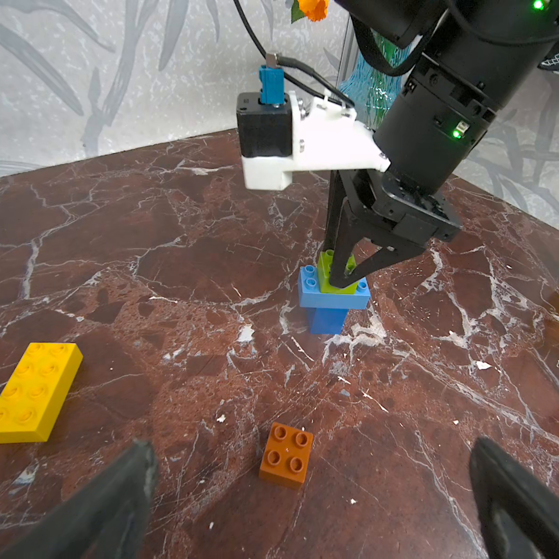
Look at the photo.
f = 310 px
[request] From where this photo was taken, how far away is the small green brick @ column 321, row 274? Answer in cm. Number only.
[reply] 28.2
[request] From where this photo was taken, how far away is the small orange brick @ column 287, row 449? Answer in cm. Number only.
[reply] 22.6
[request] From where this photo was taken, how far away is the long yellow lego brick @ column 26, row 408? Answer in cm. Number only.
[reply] 21.3
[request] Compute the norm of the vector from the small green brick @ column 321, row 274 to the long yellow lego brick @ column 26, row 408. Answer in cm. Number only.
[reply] 23.1
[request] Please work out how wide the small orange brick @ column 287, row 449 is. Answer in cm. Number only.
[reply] 3.1
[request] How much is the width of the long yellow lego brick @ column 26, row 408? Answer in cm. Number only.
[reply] 4.0
